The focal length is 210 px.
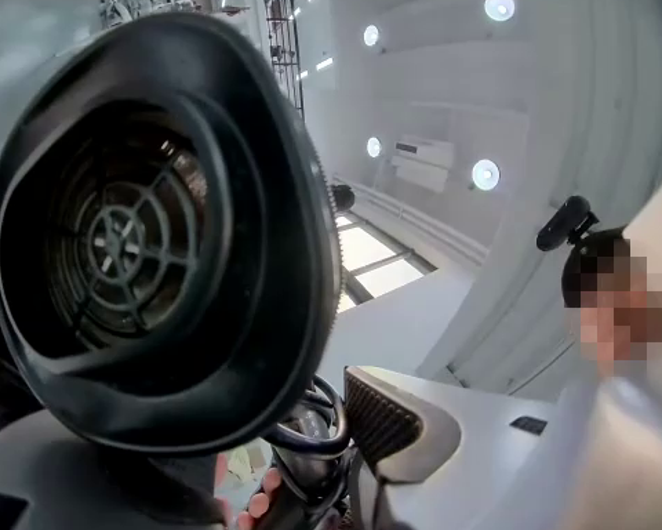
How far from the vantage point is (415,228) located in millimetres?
4513

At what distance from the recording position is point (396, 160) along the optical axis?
491.1 cm

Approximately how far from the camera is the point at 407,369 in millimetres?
2260

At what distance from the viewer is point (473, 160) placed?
3513 millimetres

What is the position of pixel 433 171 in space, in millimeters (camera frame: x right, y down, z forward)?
(2220, -1941, 4139)

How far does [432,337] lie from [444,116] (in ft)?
13.881

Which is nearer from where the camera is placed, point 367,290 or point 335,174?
point 367,290

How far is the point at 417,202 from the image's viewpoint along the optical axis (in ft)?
16.018

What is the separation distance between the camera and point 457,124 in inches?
138.76

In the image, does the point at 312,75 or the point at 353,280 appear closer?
the point at 353,280

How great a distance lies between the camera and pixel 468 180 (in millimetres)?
3714

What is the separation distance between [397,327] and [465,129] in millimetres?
3920

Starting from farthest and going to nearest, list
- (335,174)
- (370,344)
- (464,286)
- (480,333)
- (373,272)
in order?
(335,174) → (373,272) → (464,286) → (370,344) → (480,333)

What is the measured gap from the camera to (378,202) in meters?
5.279

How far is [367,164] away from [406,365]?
17.596 ft

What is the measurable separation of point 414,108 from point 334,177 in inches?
127.92

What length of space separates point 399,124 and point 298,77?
9.735 feet

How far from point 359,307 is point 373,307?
0.652 feet

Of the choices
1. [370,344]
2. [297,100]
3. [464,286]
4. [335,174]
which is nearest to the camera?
[370,344]

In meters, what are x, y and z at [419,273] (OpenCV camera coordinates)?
(1.736, 0.172, 4.038)

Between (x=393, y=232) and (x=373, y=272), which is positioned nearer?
(x=373, y=272)

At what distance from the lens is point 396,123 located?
466.3 centimetres

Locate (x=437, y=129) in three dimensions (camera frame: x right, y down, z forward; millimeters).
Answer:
(2368, -2847, 3899)
